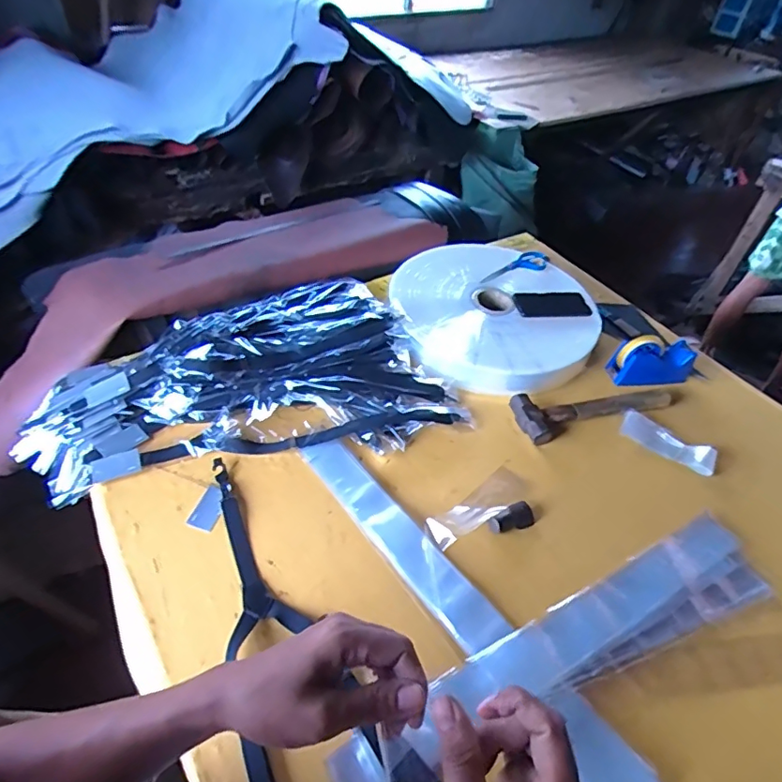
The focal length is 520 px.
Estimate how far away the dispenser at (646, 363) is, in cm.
107.1
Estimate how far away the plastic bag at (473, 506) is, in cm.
83.7
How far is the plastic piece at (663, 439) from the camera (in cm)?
97.2
